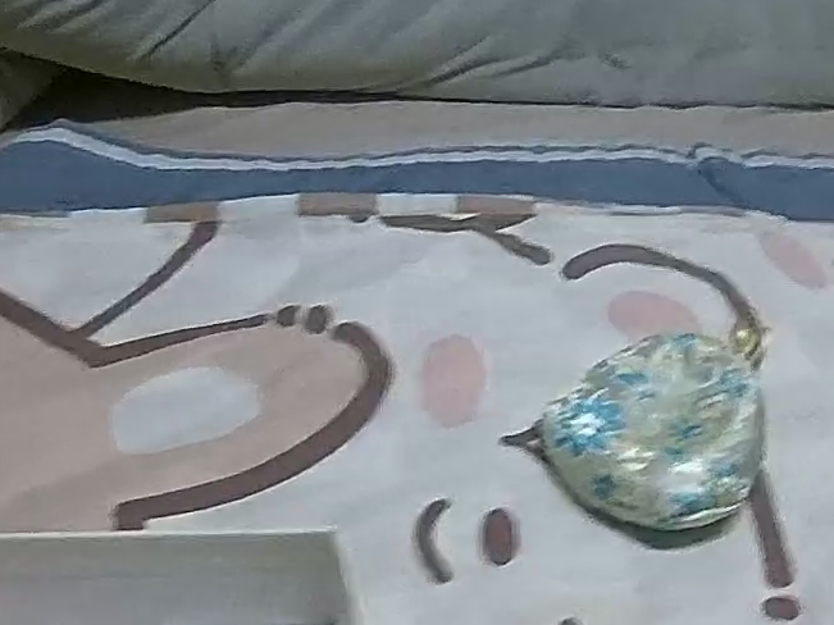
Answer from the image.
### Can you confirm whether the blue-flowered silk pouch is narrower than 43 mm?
No.

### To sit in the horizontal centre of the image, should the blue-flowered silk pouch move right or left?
Left.

